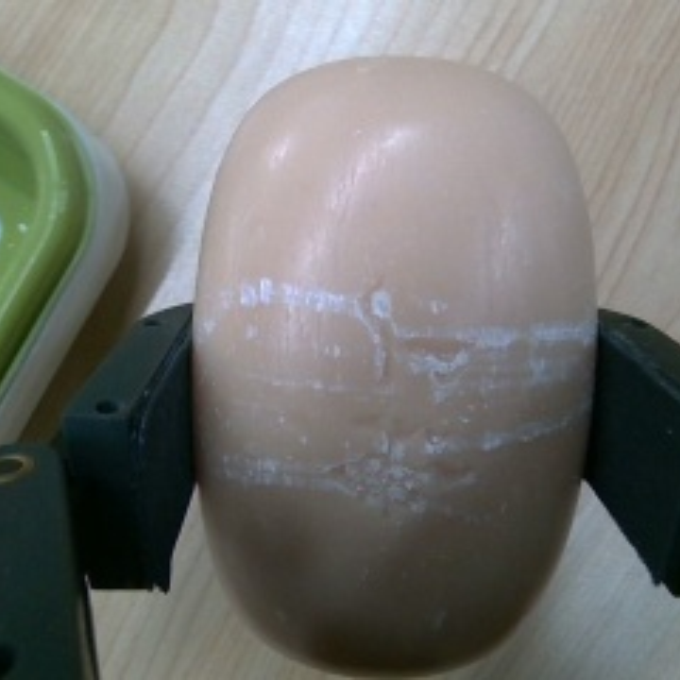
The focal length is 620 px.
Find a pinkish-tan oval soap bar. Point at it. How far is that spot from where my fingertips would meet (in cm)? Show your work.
Where the fingertips would meet: at (378, 351), depth ~ 11.2 cm
Pinkish-tan oval soap bar: at (395, 304), depth ~ 6.7 cm
Ahead = object depth - fingertip depth = 6.7 - 11.2 = -4.5 cm
Right of the fingertips ~ -0.2 cm
Down from the fingertips ~ -0.6 cm
Straight-line distance = sqrt(ahead**2 + right**2 + down**2) = sqrt((-4.5)**2 + (-0.2)**2 + (-0.6)**2) = 4.5 cm
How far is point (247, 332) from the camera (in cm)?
7.0
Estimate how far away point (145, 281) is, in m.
0.145
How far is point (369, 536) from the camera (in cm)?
7.1
